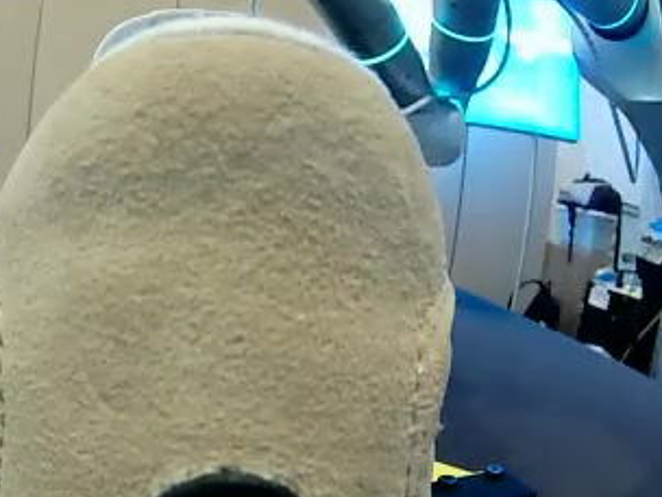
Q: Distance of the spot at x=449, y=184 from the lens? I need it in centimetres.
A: Estimated at 255.1 cm.
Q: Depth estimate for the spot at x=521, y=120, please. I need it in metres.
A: Estimated at 1.786 m.
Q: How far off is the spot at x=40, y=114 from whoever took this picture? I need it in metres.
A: It's roughly 1.966 m from the lens.
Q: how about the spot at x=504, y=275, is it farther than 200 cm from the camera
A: yes
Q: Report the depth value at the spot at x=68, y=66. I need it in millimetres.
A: 1956 mm, roughly.
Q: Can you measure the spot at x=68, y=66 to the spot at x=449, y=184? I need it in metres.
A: Just about 2.149 m.
